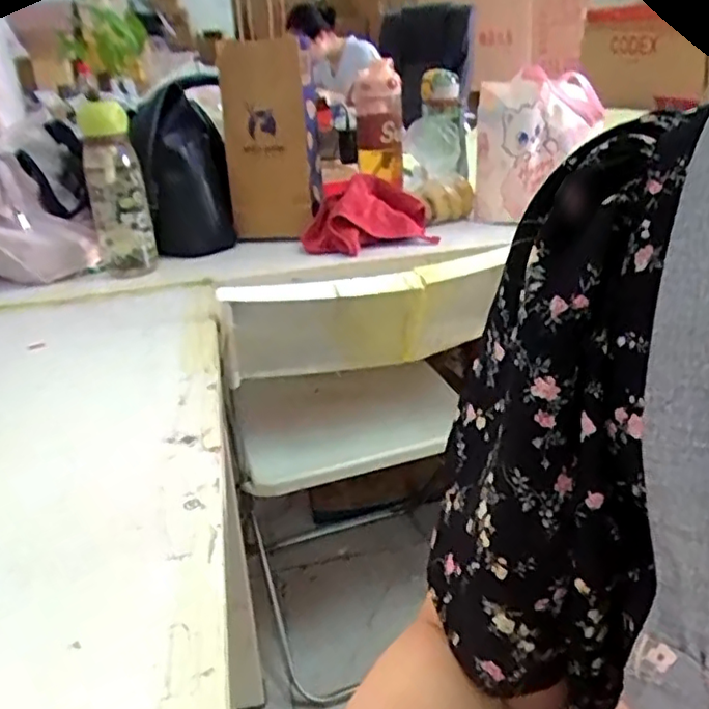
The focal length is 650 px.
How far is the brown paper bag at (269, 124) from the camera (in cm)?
92.2
